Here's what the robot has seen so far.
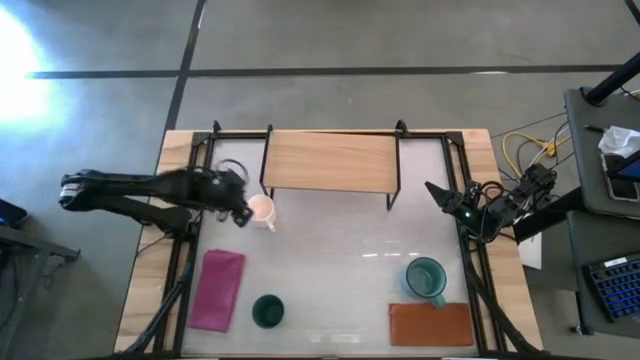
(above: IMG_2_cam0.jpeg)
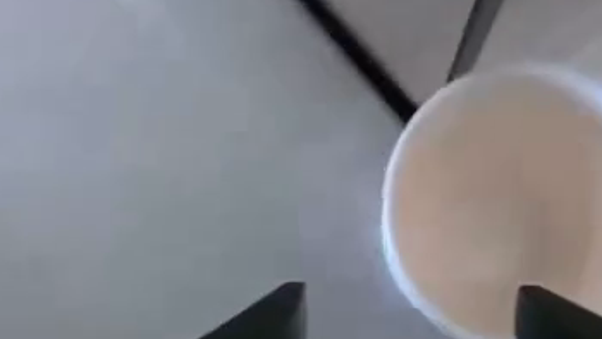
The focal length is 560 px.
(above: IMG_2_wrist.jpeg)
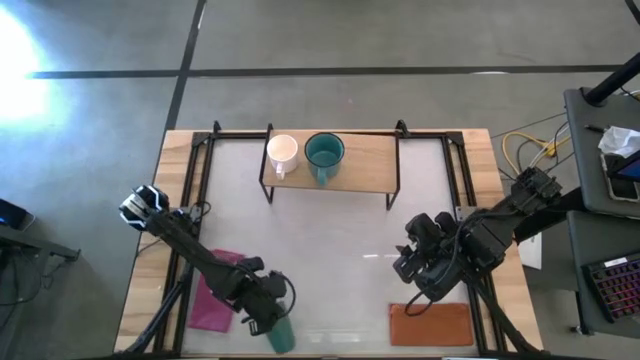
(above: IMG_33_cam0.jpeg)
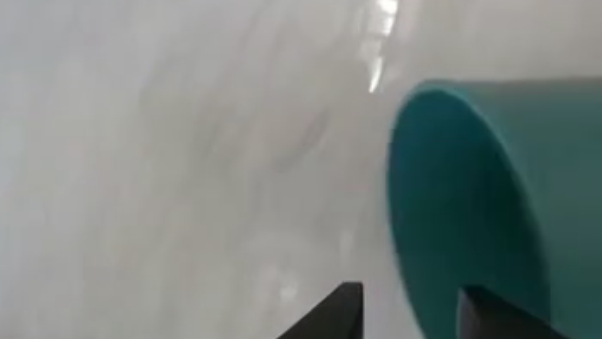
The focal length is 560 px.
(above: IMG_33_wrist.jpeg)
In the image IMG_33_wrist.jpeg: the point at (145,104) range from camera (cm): 21
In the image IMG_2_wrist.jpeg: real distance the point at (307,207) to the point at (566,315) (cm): 18
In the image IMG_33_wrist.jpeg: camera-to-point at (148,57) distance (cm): 21
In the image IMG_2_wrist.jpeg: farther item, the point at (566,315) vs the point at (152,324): point at (152,324)
